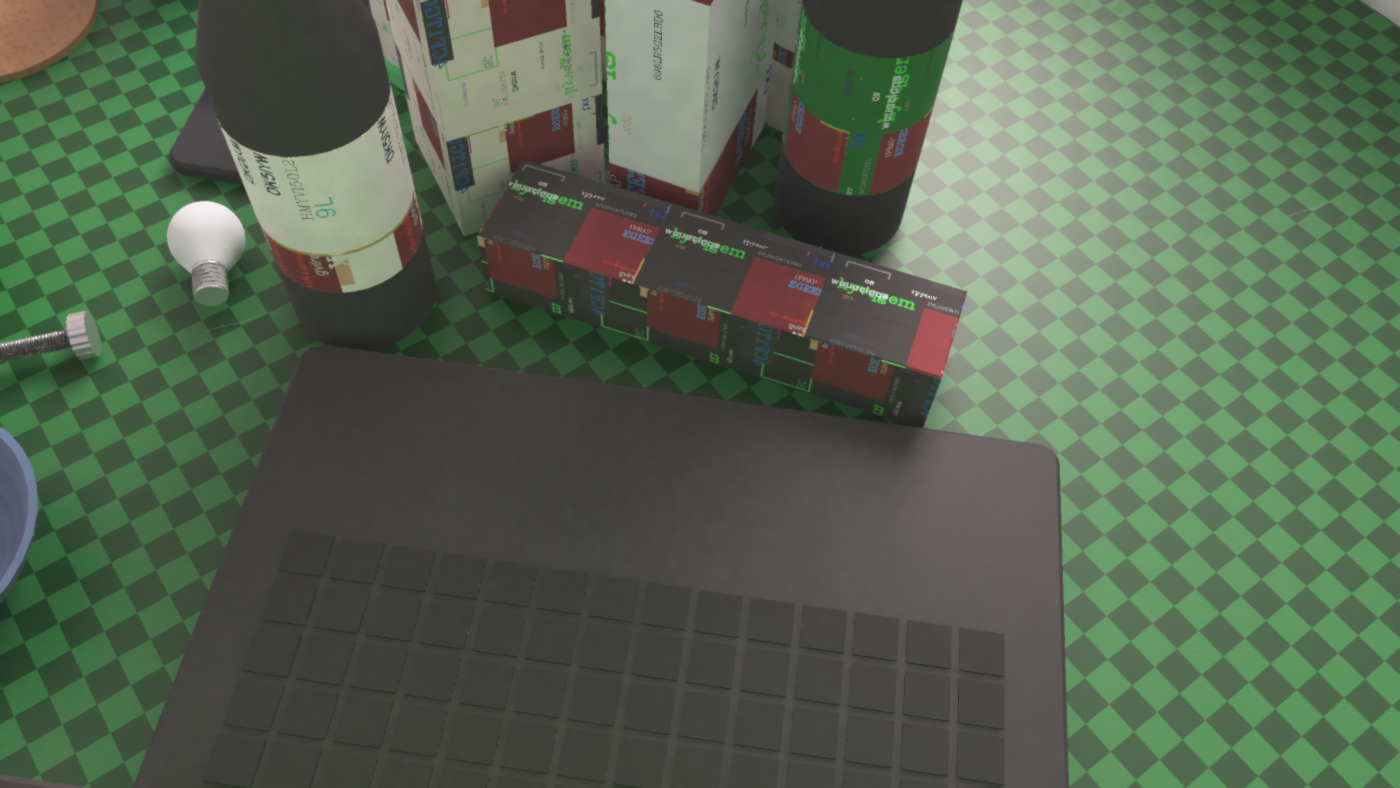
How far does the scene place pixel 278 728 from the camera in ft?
1.334

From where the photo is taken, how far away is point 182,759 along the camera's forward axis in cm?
40.0

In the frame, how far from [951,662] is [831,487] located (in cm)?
8.0

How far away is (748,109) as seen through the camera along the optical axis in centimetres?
54.0

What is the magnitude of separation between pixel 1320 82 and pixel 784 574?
0.405 meters

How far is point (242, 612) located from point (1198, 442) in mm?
379

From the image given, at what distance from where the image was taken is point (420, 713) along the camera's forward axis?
410 millimetres

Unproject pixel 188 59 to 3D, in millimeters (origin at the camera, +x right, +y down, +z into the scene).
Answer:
(-251, -164, 593)

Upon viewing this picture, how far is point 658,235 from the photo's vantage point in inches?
19.49

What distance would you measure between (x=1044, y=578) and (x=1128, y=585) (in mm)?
38

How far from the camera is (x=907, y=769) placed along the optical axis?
1.336 feet

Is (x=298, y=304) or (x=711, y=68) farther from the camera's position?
(x=298, y=304)

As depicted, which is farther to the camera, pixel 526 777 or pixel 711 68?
pixel 711 68

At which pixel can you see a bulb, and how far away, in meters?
(207, 248), 0.500 meters

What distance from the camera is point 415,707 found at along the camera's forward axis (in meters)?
0.411

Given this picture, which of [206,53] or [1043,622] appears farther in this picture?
[1043,622]

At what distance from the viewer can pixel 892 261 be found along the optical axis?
0.543 m

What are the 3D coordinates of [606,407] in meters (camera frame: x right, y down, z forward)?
(-0.037, 0.005, 0.481)
